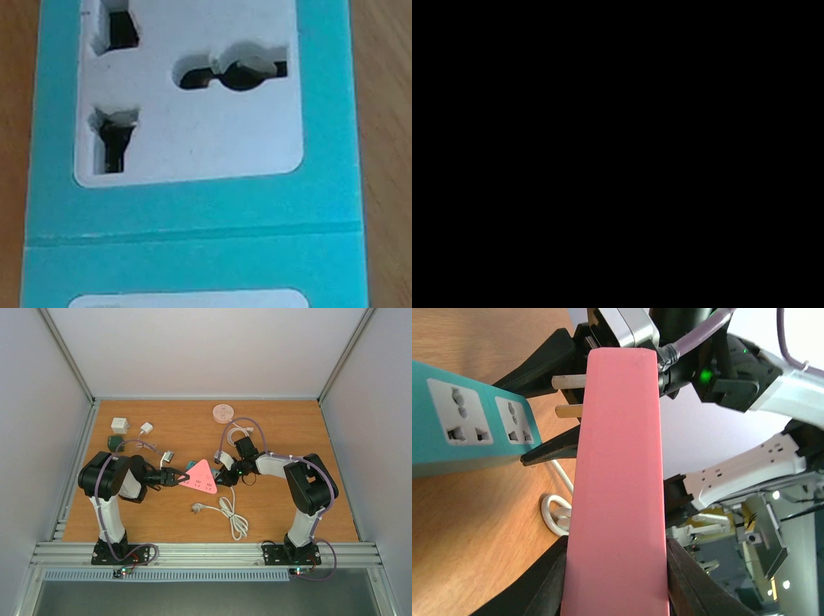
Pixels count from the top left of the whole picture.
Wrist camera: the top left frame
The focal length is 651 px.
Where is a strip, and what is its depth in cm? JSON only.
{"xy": [193, 203], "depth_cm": 8.9}
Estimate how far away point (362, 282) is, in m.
0.081
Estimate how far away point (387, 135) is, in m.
0.118
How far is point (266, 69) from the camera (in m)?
0.095
